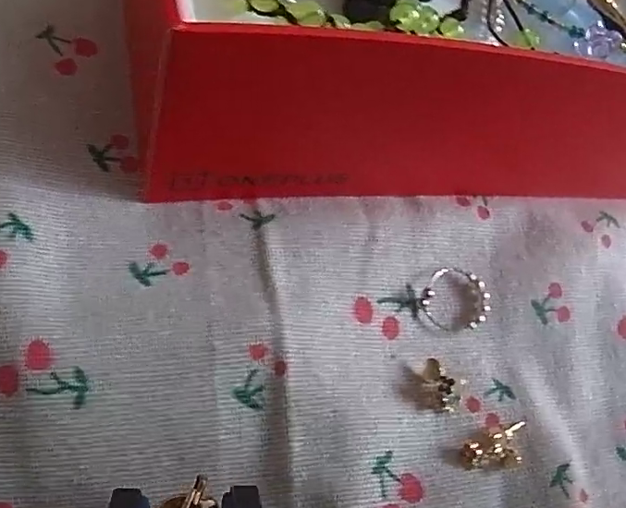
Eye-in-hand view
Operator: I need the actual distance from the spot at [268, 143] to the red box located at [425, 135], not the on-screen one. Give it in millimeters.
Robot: Somewhere around 34 millimeters.
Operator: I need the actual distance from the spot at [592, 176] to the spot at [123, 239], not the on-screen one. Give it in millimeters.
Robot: Somewhere around 124 millimeters.
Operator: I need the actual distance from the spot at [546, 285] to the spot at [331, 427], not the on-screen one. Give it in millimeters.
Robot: Somewhere around 72 millimeters.
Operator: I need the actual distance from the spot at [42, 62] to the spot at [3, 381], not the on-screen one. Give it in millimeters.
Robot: Somewhere around 79 millimeters.
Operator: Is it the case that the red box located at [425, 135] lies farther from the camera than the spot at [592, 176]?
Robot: No
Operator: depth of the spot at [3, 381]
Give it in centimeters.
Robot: I'd say 12.2 centimeters.
